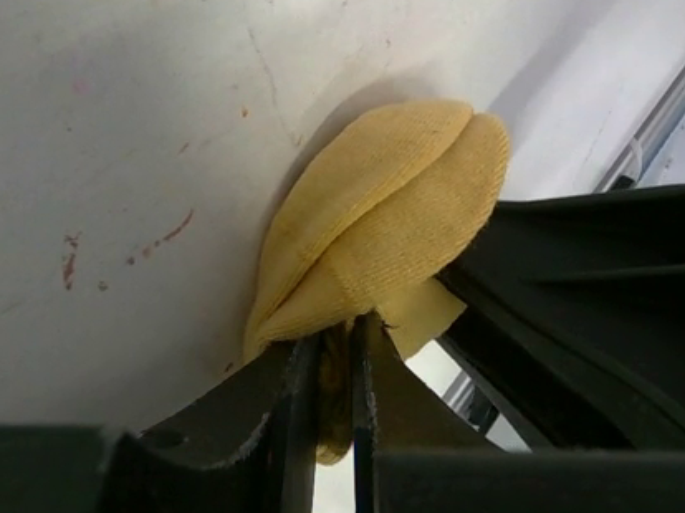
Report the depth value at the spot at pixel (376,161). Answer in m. roughly 0.122 m
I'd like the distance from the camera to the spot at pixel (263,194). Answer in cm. roughly 11.9 cm
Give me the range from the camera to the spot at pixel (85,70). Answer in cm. roughly 7.8 cm
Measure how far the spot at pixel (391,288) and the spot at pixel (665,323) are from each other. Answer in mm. roughly 65 mm
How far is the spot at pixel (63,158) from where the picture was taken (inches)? roughly 3.2 in
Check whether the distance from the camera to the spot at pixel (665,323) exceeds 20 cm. no
